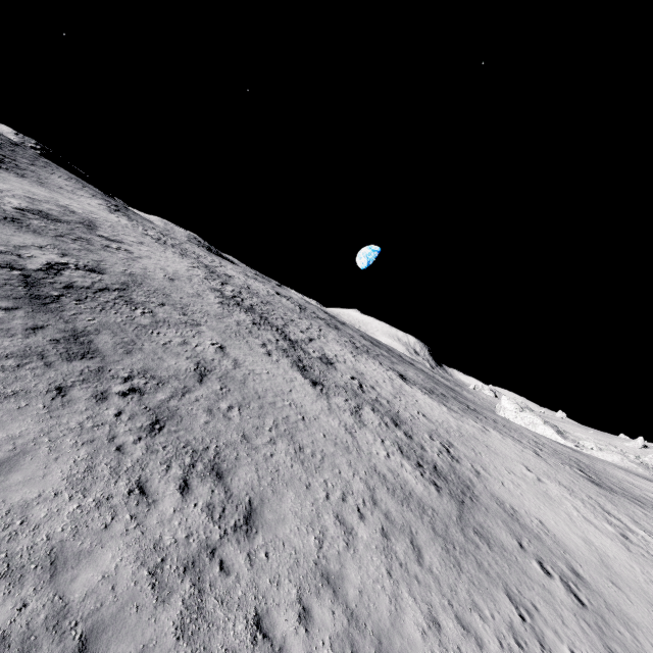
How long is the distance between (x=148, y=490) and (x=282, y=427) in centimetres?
628

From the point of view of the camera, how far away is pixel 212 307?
25.8m

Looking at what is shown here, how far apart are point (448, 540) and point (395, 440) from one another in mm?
6530

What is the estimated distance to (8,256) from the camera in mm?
15633

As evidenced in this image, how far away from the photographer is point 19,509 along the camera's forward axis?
6312 mm

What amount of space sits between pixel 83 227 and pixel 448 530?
36.5 m

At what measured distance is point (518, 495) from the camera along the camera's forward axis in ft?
60.8

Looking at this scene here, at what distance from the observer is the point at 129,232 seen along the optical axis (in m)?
43.2

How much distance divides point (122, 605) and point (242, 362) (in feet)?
41.8

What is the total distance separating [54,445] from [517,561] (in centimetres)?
1594

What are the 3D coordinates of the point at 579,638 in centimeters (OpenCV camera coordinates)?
(790, 975, 1021)

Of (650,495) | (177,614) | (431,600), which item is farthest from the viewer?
(650,495)

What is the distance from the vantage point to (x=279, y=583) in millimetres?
7488

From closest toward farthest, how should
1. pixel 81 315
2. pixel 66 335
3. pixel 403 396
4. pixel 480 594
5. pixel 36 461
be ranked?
pixel 36 461 → pixel 480 594 → pixel 66 335 → pixel 81 315 → pixel 403 396

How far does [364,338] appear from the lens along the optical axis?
2958 inches

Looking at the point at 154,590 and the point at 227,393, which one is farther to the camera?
the point at 227,393

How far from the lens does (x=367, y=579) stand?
28.7 feet

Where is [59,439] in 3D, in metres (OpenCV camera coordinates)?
(-6.62, 2.80, 8.10)

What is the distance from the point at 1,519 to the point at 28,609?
1.81m

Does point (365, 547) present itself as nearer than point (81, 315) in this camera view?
Yes

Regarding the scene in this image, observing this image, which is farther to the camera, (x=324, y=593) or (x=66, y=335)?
(x=66, y=335)

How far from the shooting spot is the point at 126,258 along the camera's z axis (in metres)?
26.4

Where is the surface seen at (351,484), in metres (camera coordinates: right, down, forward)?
(0.95, 5.96, 12.34)
